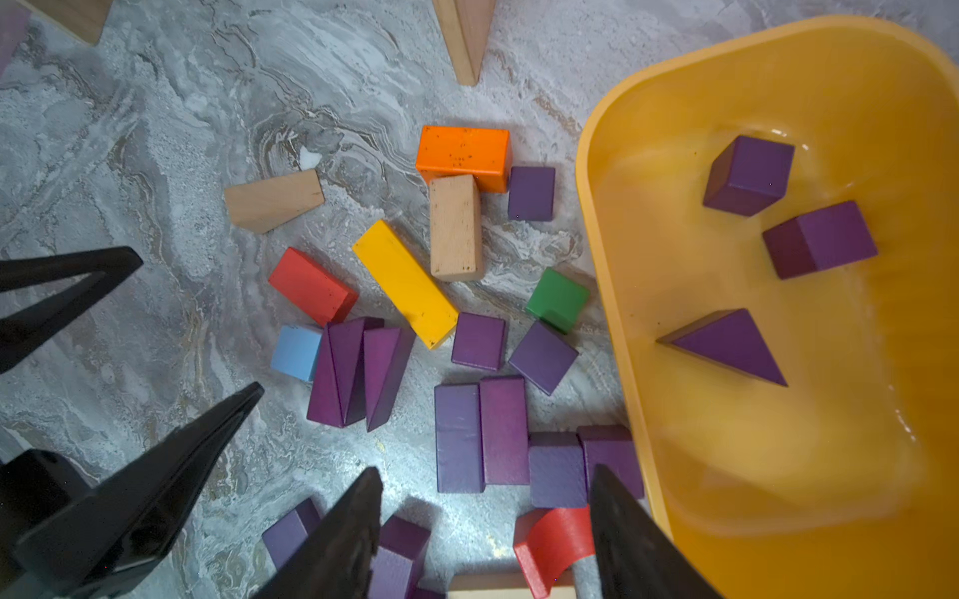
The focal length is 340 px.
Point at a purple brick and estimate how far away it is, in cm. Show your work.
Position in the image: (544, 356)
Edge pixels: (521, 340), (565, 373)
Apparent size = √((565 - 521)² + (373 - 340)²) = 55 px
Real size ≈ 3.0 cm
Depth = focal length · real size / apparent size = 340 · 3.0 / 55 = 18.5 cm
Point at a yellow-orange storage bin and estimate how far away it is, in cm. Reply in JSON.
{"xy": [804, 481], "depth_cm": 18.6}
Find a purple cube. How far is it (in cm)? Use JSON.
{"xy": [747, 183], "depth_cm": 18.3}
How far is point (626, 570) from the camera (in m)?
0.073
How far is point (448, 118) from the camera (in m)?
0.255
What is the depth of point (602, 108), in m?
0.167
